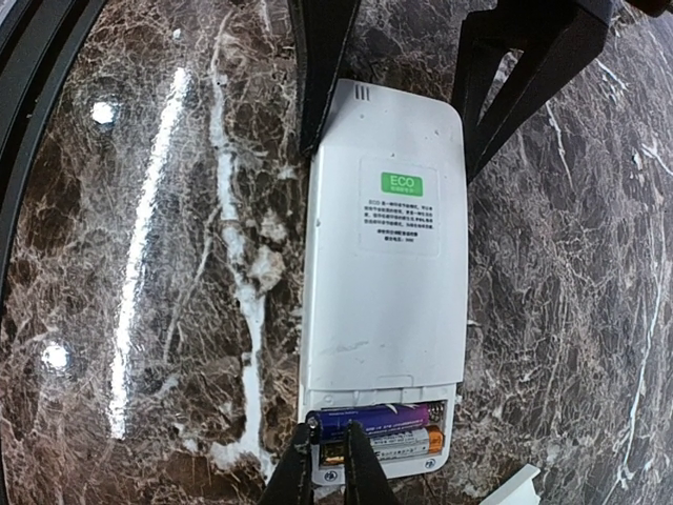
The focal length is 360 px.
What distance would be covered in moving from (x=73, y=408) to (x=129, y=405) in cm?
2.3

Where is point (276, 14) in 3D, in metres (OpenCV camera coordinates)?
(-0.022, -0.103, 0.131)

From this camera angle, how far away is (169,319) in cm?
10.9

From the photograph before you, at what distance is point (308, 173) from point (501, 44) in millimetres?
92

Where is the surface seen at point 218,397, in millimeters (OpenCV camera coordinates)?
(-36, 47, 109)

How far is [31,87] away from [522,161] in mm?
222

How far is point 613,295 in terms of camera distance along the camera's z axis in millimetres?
157

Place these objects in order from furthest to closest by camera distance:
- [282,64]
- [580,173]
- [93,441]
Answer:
[580,173], [282,64], [93,441]

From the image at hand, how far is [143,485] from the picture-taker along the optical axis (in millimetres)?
98

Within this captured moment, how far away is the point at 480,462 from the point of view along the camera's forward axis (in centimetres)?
12.7

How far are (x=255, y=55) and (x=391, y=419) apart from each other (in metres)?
0.141

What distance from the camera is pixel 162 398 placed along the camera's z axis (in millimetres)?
104

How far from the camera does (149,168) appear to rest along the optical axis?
0.370ft

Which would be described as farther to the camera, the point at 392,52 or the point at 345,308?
the point at 392,52

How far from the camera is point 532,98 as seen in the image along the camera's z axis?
3.77 inches

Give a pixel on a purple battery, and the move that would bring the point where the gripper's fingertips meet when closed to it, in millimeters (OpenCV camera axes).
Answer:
(385,417), offset (18, -1, 10)

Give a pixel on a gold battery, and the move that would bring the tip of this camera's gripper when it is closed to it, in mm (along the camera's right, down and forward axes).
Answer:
(393,442), offset (21, 9, 11)

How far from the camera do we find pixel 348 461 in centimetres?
7.7
